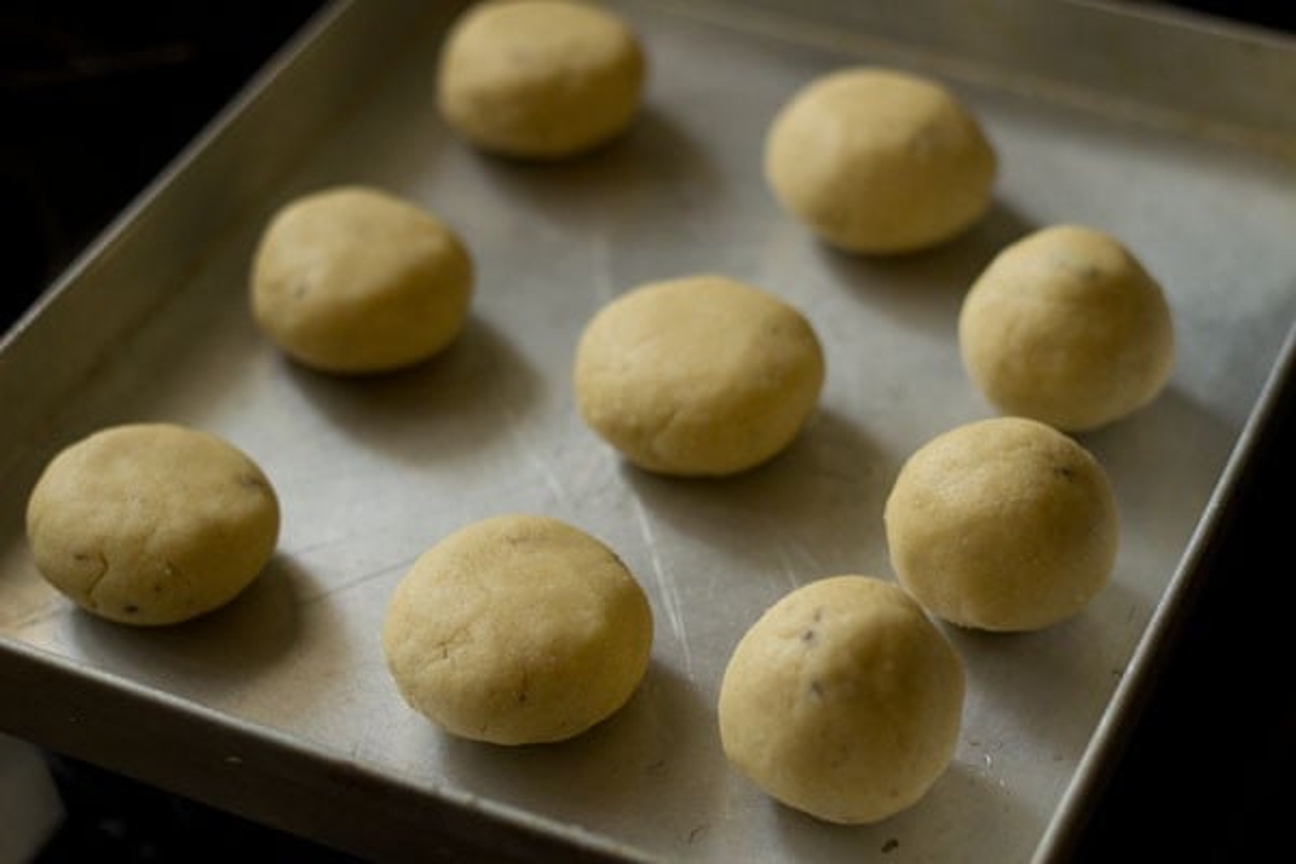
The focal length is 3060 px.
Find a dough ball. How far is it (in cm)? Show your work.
Position in the image: (517, 631)
Edge pixels: (383, 638), (651, 625)
Span in pixels = sqrt((651 - 383)**2 + (638 - 625)**2) = 268 px
Physical span ~ 4.5 cm
Depth = focal length * physical span / span in pixels = 3060 * 4.5 / 268 = 51.4 cm
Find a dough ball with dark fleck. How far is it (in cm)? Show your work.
Position in the image: (152, 523)
Edge pixels: (27, 525), (277, 519)
Span in pixels = sqrt((277 - 27)**2 + (525 - 519)**2) = 250 px
Physical span ~ 4.4 cm
Depth = focal length * physical span / span in pixels = 3060 * 4.4 / 250 = 53.9 cm
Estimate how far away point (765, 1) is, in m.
0.674
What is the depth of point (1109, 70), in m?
0.650
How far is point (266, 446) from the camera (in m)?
0.581
